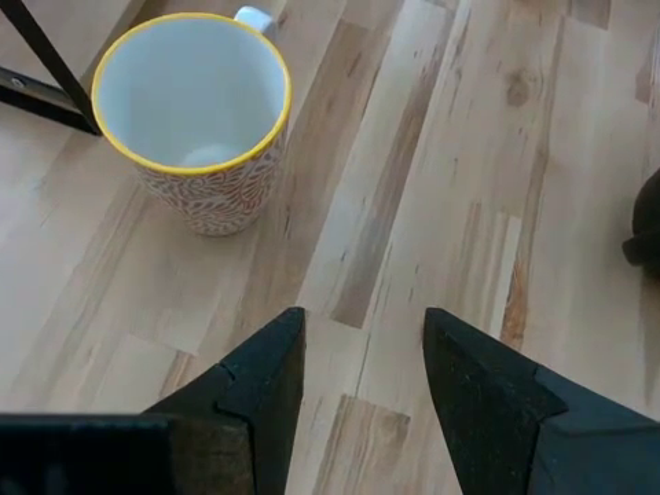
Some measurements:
Tell me the sideways offset of the white yellow-rimmed mug at (x=191, y=87) relative to the end effector. (Unit: cm) Answer: left by 8.7 centimetres
I need the approach-axis distance from the fingertips to the white yellow-rimmed mug at (x=191, y=87). (Unit: cm) Answer: 16.1 centimetres
How much should the hand move up or down, in its own frame, to line up with the white yellow-rimmed mug at (x=191, y=87)? (Unit: cm) Answer: up by 5.7 centimetres
